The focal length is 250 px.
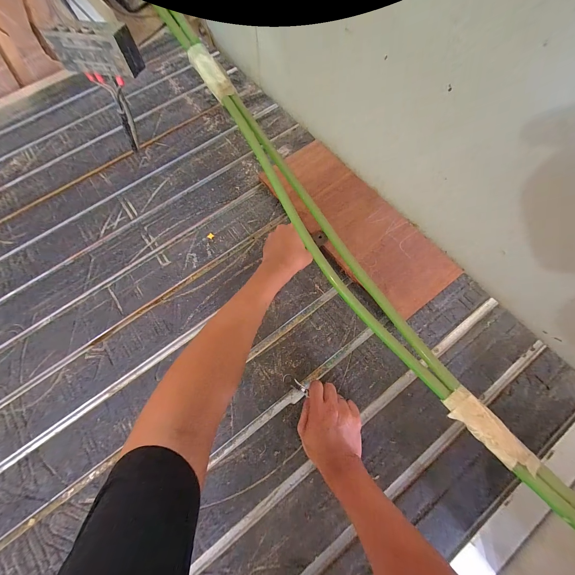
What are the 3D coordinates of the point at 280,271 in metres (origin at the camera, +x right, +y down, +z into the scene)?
(-0.012, -0.025, 0.393)

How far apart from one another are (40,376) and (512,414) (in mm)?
834

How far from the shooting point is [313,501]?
389 millimetres

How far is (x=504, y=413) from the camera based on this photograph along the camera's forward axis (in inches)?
16.53

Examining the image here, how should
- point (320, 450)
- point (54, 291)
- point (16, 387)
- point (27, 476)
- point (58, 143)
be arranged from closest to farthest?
point (320, 450), point (27, 476), point (16, 387), point (54, 291), point (58, 143)

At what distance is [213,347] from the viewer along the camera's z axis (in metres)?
0.277

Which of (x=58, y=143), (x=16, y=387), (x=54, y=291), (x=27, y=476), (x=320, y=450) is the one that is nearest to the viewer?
(x=320, y=450)

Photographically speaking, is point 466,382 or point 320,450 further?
point 466,382

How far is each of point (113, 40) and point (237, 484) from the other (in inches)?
20.52

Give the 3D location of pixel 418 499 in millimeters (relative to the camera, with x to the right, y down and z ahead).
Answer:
(196, 318, 379)

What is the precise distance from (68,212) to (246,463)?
26.74 inches

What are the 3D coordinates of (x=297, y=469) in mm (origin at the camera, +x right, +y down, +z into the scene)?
(16, 290, 404)

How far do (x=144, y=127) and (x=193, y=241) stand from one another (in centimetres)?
41.0

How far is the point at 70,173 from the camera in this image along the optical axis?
666 millimetres

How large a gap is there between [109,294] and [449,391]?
1.952 feet

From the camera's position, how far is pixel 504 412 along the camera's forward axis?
1.378 ft

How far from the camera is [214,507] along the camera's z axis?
15.31 inches

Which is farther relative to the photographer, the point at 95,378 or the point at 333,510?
the point at 95,378

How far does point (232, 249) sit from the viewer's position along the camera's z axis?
1.784ft

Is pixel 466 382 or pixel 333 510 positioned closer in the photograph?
pixel 333 510

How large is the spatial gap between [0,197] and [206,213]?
528mm

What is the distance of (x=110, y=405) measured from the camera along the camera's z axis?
447mm

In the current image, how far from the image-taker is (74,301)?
0.522 meters
